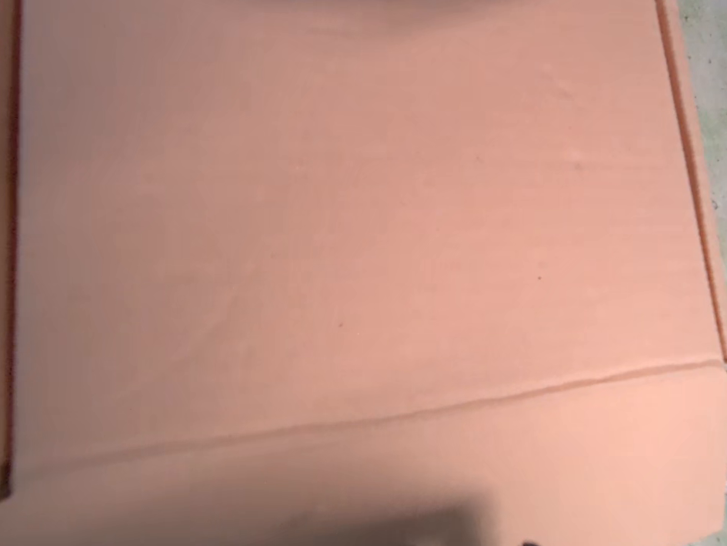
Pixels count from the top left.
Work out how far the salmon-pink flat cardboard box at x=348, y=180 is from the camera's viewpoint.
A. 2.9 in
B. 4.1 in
B
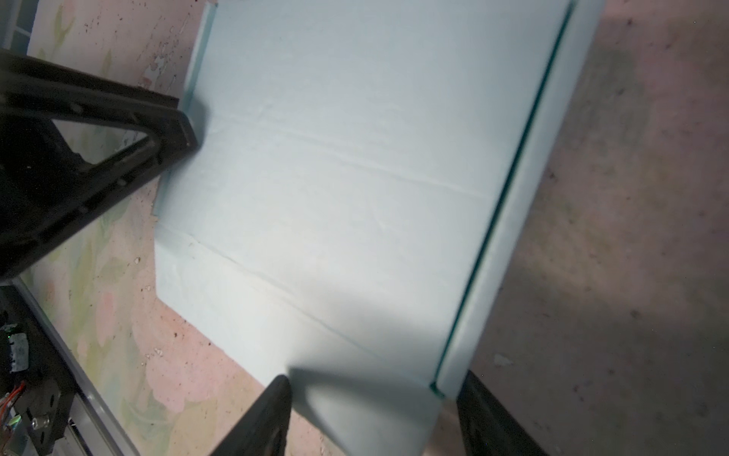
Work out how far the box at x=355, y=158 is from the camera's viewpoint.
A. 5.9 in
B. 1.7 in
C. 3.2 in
C
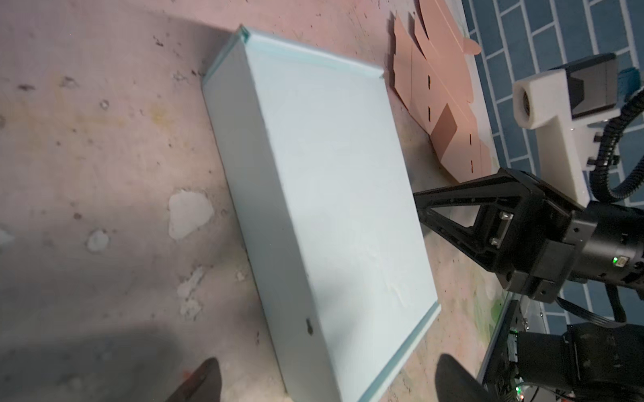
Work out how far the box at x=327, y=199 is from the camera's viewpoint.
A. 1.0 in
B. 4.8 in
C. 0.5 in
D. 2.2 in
B
